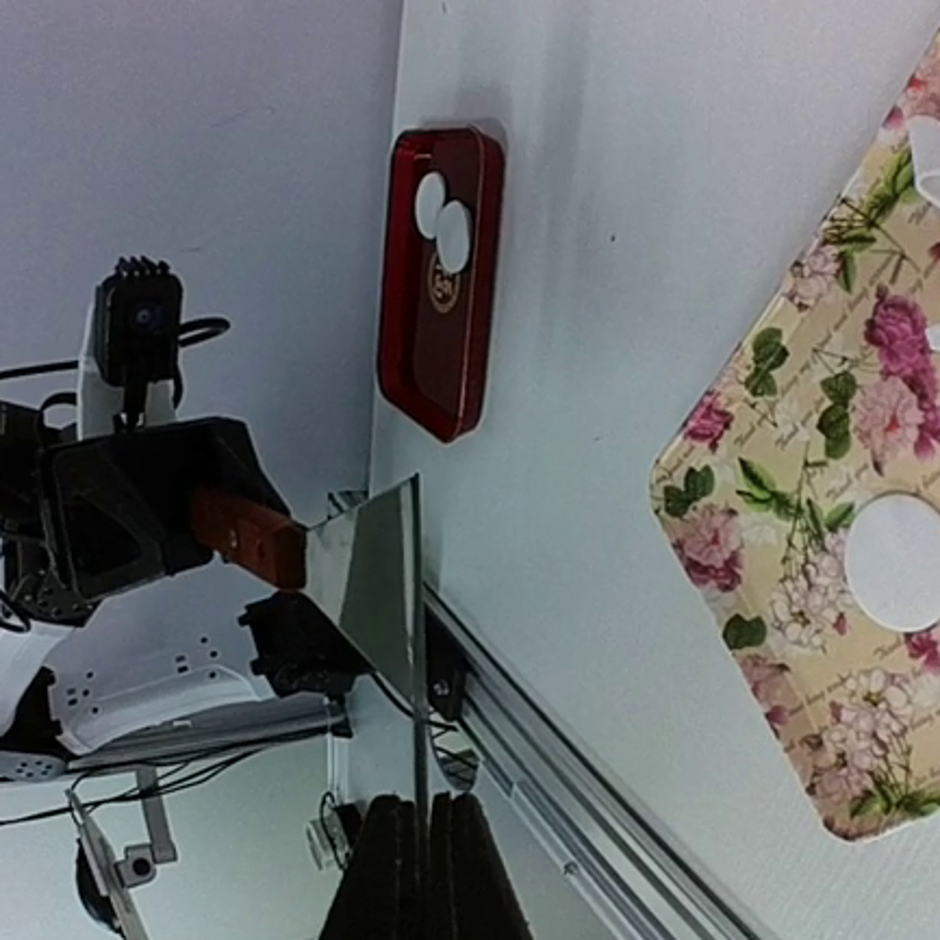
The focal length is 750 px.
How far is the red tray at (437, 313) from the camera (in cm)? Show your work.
True size ≈ 24.2 cm
Edges: (426, 429), (451, 128)
Size in the image = √((451 − 426)² + (429 − 128)²) = 302 px
Distance = focal length × true size ÷ size in the image = 750 × 24.2 ÷ 302 = 60.1 cm
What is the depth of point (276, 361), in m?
0.730
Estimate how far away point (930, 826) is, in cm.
23.8
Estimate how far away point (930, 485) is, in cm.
24.2
